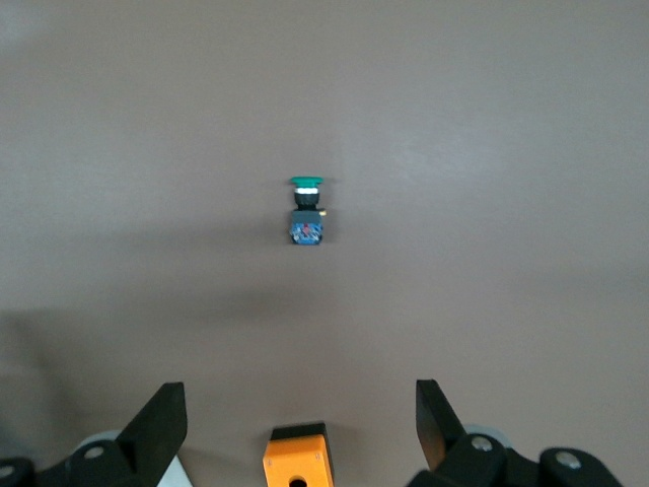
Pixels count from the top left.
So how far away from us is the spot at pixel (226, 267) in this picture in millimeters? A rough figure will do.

493

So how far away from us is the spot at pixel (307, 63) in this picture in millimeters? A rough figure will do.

452

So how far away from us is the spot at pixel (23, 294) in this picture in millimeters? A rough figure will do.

513

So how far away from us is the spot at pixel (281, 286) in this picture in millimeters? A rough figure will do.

492

